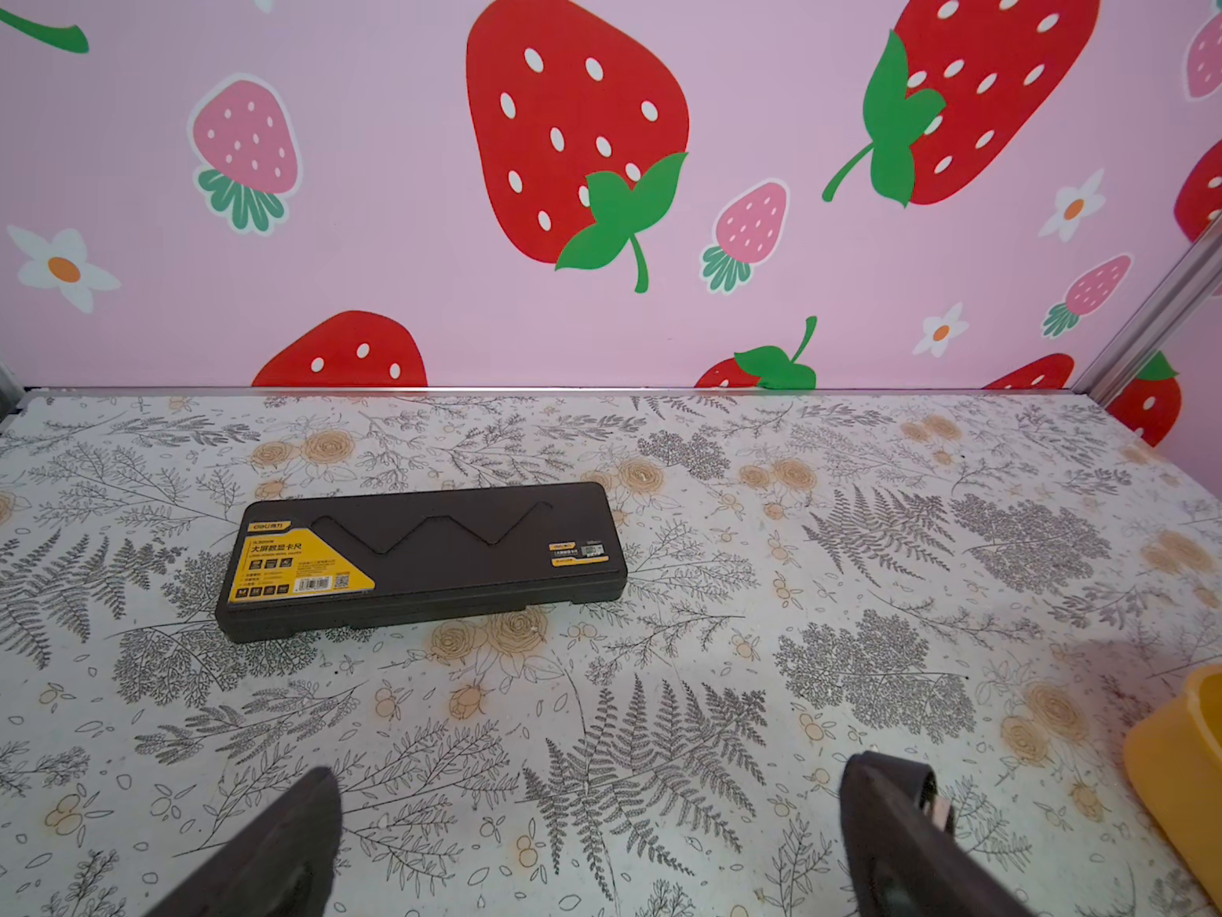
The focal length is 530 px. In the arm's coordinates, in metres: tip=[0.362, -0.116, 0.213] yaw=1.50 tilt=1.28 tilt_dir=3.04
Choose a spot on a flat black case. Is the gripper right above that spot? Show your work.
Flat black case: at (425, 554)
Where the gripper would land: below the image
Gap right in the image: about -0.090 m
Gap up in the image: about 0.194 m
Image right, in the arm's axes = (cos(yaw), sin(yaw)) = (cos(1.50), sin(1.50)) = (0.071, 0.997)
Image up, in the arm's axes = (-sin(yaw), cos(yaw)) = (-0.997, 0.071)
Move = gap right * image right + gap up * image up = -0.090 * (0.071, 0.997) + 0.194 * (-0.997, 0.071) = (-0.200, -0.076) m
Target = tip + move = (0.362, -0.116) + (-0.200, -0.076) = (0.162, -0.192) m
Distance to move = sqrt((-0.200)^2 + (-0.076)^2) = 0.214 m
Lined up (within 0.02 m)? 0.214 >= 0.02, so no
